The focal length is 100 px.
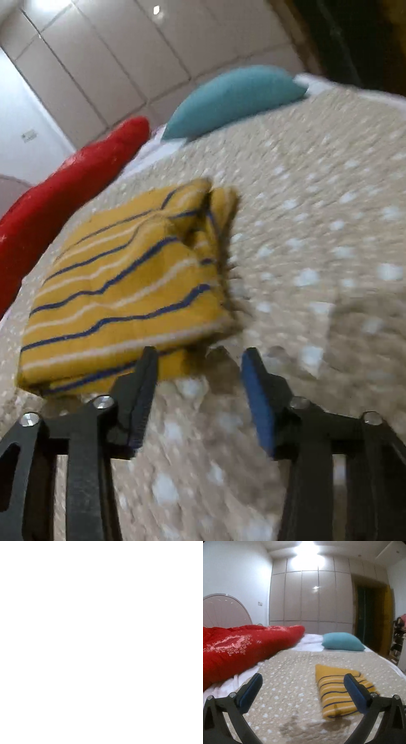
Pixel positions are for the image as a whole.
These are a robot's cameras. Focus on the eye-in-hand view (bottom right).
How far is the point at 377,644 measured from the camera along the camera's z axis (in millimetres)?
2517

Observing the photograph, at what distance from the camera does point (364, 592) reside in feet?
8.366

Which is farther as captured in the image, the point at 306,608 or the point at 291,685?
the point at 306,608

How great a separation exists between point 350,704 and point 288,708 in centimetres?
19.5

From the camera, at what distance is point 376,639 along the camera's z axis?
2590 millimetres

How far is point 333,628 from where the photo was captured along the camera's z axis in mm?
2210

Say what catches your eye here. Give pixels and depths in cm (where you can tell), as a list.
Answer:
- beige spotted bedspread [292,669]: 51.4 cm
- red quilt [218,653]
- teal pillow [342,642]: 82.9 cm

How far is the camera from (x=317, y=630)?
2279mm

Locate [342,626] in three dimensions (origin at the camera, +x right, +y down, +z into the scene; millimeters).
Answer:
(917, -377, 2168)

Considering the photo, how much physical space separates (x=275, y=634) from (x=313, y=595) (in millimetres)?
1782

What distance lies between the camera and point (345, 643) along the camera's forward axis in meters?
0.820

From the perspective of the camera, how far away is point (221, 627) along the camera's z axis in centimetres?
94.2

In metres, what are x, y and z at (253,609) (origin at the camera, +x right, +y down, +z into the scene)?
(-1.050, -0.698, 1.728)

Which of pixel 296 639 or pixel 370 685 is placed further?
pixel 296 639

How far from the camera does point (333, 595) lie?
6.637ft

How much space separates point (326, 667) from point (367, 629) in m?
3.293

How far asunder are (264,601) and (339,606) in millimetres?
1834

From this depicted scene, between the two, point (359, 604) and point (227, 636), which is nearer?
point (227, 636)
